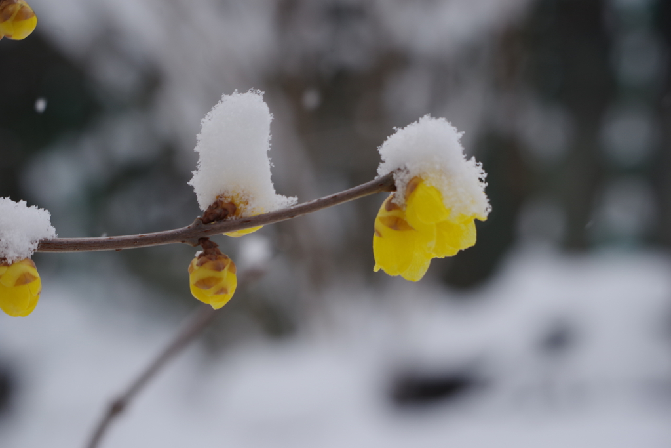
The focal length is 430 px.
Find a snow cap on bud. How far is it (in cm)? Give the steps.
Position in the image: (236, 156)
Opposite edges: (232, 94), (241, 216)
Apparent span = √((241 - 232)² + (216 - 94)²) = 122 px
Actual span ≈ 2.7 cm
Distance from the camera = focal length × actual span / apparent span = 430 × 2.7 / 122 = 9.5 cm
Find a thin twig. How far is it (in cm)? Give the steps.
Position in the image: (212, 227)
Opposite edges: (40, 251), (394, 187)
Apparent span = √((394 - 40)² + (251 - 187)²) = 360 px
Actual span ≈ 7.1 cm
Distance from the camera = focal length × actual span / apparent span = 430 × 7.1 / 360 = 8.5 cm
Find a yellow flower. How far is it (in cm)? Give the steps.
Position in the image: (419, 231)
Opposite edges: (374, 254), (481, 217)
Apparent span = √((481 - 374)² + (254 - 217)²) = 113 px
Actual span ≈ 2.3 cm
Distance from the camera = focal length × actual span / apparent span = 430 × 2.3 / 113 = 8.8 cm
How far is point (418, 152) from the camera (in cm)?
8.4
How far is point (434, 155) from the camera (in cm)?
8.4
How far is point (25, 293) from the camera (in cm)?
8.4
